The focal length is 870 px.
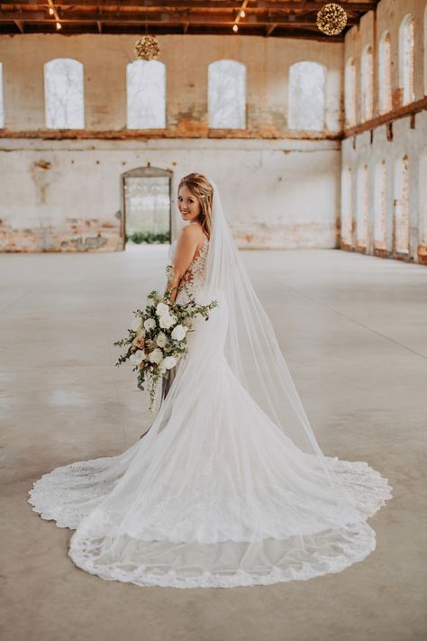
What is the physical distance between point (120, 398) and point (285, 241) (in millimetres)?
24763

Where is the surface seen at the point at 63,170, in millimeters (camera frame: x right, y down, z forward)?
(-5174, -5158, 29922)

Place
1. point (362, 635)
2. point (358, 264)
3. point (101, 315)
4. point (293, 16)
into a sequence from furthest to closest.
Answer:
point (293, 16) > point (358, 264) > point (101, 315) > point (362, 635)

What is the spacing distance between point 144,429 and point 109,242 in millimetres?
25088

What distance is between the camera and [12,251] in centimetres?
3033

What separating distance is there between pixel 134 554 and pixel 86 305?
9853 mm

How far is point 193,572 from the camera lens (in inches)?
129

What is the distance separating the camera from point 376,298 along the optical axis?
13.9 m

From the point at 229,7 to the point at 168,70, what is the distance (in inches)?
184

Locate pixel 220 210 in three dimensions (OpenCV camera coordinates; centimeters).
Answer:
(3, -55, 437)

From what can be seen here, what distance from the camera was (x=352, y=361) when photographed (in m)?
8.29

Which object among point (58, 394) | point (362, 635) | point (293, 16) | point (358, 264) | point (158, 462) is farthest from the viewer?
point (293, 16)

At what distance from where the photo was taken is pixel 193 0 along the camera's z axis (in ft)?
83.8

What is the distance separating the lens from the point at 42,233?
3022cm

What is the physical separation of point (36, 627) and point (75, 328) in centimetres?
783

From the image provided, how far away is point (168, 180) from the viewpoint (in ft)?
106

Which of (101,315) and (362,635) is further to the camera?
(101,315)

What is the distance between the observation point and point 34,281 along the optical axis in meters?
17.6

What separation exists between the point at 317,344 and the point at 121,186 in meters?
21.8

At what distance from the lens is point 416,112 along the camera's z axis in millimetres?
23094

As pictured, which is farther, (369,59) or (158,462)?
(369,59)

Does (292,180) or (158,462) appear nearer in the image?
(158,462)

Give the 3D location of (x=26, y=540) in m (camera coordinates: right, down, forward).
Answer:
(-0.79, 0.93, 3.68)
